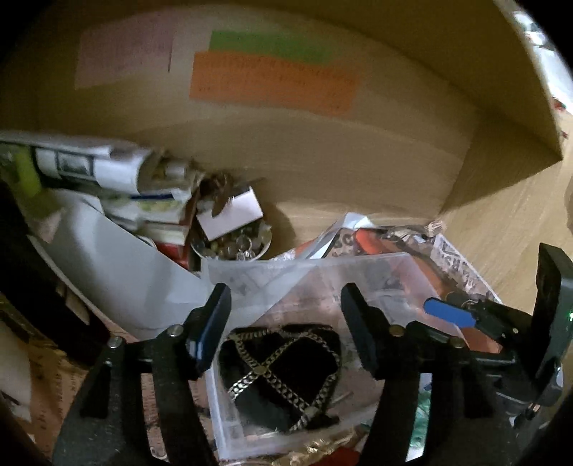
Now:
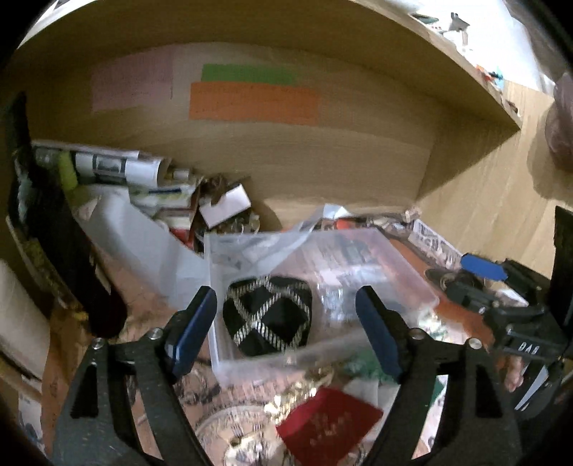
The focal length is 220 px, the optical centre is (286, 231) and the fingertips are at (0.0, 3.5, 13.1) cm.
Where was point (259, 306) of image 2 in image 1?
[269, 353]
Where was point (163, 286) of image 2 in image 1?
[149, 317]
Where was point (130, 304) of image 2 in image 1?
[113, 333]
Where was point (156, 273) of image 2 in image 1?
[141, 300]
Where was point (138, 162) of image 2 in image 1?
[111, 161]
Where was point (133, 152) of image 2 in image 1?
[107, 146]
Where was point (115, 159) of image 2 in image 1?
[81, 157]
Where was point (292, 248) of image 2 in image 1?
[308, 267]
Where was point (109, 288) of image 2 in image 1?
[86, 318]
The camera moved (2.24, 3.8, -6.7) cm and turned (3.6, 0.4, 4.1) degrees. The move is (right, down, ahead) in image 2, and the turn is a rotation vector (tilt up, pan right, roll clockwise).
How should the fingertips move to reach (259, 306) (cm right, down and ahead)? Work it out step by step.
In image 1: (269, 353)
Lens distortion: too large to triangulate
Depth ≈ 22.9 cm
Right of the camera ≈ -3.0 cm
Down from the camera ≈ 8.2 cm
From the fingertips = (right, down, depth) − fingertips = (-3.0, 8.2, 22.9) − (0.0, 3.5, 13.1) = (-3.0, 4.7, 9.8) cm
Would closing now pinch that exact spot? no
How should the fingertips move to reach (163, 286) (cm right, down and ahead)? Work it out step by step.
In image 1: (149, 317)
Lens distortion: too large to triangulate
Depth ≈ 24.0 cm
Right of the camera ≈ -15.5 cm
Down from the camera ≈ 7.0 cm
From the fingertips = (right, down, depth) − fingertips = (-15.5, 7.0, 24.0) − (0.0, 3.5, 13.1) = (-15.5, 3.5, 10.9) cm
Would closing now pinch that exact spot? no
